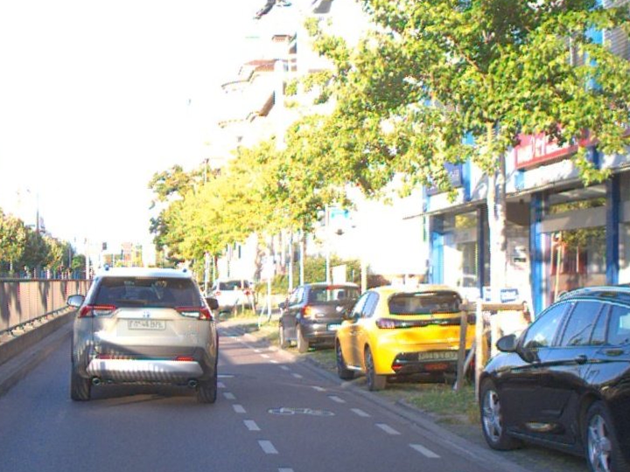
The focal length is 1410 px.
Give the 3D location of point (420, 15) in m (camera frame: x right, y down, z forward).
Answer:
(1.19, -2.41, 16.52)

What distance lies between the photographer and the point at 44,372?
22465mm

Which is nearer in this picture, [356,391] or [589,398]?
[589,398]

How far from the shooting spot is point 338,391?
20574mm

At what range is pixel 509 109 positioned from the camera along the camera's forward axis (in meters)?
17.3

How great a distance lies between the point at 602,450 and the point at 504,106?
6859mm

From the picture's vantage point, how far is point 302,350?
101 ft

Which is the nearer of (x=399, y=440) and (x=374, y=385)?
(x=399, y=440)

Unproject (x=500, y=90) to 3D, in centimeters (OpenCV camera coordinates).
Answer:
(219, -165, 1732)

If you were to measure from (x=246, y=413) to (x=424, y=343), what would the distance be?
14.8 feet

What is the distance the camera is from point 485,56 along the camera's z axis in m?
17.3

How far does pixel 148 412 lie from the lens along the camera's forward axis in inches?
648

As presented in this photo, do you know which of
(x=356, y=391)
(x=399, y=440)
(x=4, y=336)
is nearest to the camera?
(x=399, y=440)

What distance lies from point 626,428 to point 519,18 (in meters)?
7.46

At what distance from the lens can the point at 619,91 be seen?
16.4 m

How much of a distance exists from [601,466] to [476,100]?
703 centimetres

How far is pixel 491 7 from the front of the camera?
16010 mm

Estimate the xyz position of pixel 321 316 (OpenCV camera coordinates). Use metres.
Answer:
(0.13, 1.66, 30.40)

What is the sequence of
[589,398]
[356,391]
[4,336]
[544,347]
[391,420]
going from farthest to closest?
[4,336] > [356,391] > [391,420] > [544,347] > [589,398]

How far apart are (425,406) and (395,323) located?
3.37 metres

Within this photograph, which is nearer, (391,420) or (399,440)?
(399,440)

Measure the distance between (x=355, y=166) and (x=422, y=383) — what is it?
5.74 m

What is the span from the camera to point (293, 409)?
17300 mm
